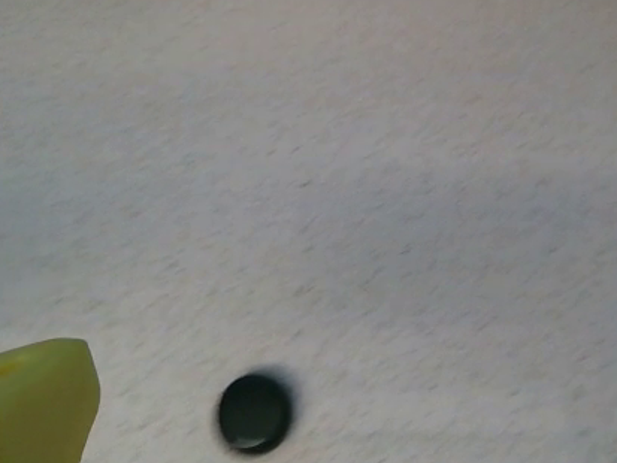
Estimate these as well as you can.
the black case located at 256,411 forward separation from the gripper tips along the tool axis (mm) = 181
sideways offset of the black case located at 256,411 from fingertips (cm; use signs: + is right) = -7.6
